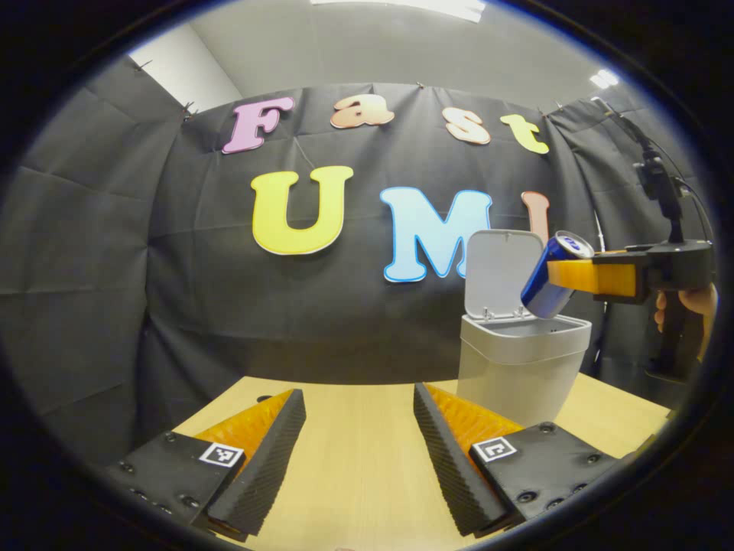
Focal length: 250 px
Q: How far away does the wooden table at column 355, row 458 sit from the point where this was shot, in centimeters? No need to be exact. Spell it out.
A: Thirty-six centimetres
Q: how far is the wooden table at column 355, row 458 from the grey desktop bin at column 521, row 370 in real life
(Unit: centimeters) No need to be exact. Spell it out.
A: Thirty-seven centimetres
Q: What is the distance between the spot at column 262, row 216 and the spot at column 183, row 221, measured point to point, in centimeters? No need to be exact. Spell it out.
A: Thirty-seven centimetres
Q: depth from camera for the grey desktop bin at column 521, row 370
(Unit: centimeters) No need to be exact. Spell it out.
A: Thirty centimetres
